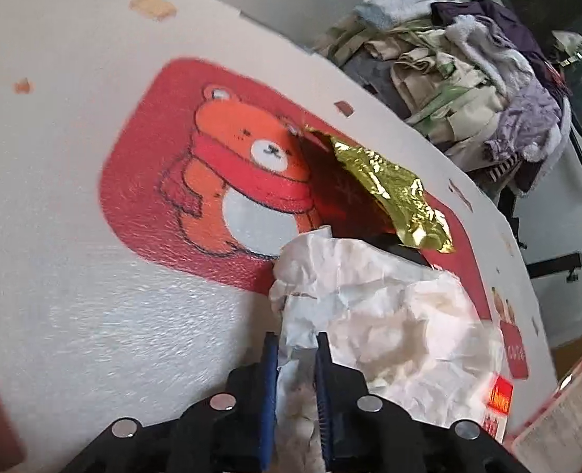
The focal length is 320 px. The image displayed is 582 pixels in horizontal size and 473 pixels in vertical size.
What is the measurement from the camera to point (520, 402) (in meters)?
0.27

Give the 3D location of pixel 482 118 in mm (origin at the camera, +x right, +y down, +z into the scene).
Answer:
(465, -297, 650)

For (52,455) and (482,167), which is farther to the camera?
(482,167)

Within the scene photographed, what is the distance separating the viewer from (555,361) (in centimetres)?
62.5

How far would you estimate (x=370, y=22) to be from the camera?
766mm

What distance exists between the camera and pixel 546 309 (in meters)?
1.06

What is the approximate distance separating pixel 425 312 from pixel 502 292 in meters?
0.34

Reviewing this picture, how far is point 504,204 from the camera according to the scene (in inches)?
42.55

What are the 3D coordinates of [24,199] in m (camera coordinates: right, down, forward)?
(-0.110, -0.017, 0.099)

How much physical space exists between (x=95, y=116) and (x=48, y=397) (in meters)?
0.13

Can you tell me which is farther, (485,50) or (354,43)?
(354,43)

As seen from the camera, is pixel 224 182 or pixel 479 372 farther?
pixel 224 182

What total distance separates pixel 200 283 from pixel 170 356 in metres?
0.04

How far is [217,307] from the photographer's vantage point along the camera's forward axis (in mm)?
133

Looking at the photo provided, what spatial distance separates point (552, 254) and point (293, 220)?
1452 millimetres

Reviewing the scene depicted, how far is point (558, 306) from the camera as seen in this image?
3.321ft

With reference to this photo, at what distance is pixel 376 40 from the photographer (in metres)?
0.78

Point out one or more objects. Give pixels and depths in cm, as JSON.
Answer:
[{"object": "crumpled white paper", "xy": [380, 324], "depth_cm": 12.2}, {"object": "gold foil wrapper", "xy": [391, 188], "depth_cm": 20.4}]
